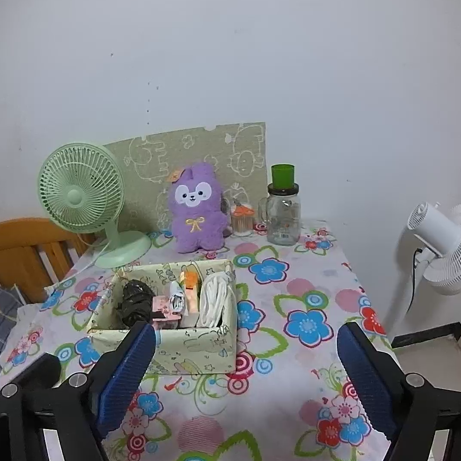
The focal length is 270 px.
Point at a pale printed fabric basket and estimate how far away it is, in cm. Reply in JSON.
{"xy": [184, 350], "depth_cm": 31.0}
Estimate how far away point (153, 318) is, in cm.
34.0
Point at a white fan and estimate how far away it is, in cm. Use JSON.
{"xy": [459, 251], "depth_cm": 54.4}
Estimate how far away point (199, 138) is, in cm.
63.3
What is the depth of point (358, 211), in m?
0.738
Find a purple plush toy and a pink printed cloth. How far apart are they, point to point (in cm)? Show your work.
Purple plush toy: pixel (198, 224), depth ≈ 61.4 cm
Pink printed cloth: pixel (275, 437), depth ≈ 25.9 cm
Difference across the image ≈ 32.3 cm
Depth difference = 61.4 - 25.9 = 35.5 cm
Distance = sqrt(difference across the image^2 + depth difference^2) = sqrt(32.3^2 + 35.5^2) = 48.0 cm
